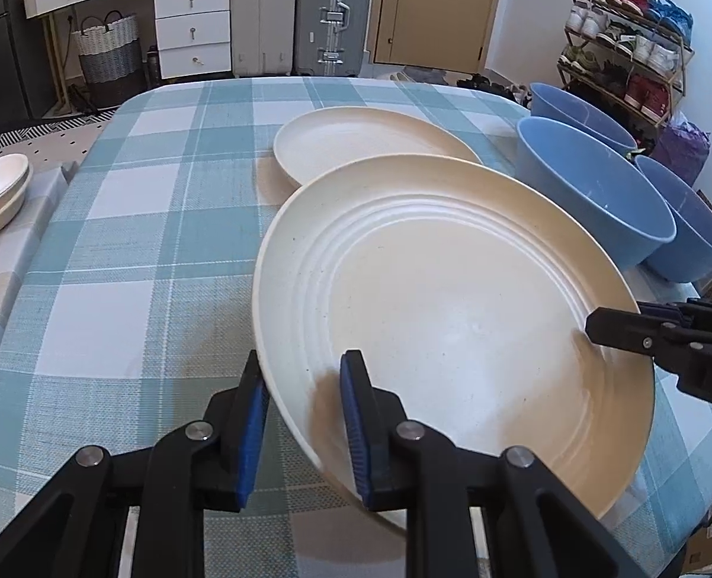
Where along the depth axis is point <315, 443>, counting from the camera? The camera is 4.3 inches from point <315, 443>.
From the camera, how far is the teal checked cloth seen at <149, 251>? Roughly 11.0 inches from the viewpoint.
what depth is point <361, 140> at I'd say 17.2 inches.
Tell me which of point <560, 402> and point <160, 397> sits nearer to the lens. Point <560, 402> is closer to the camera.
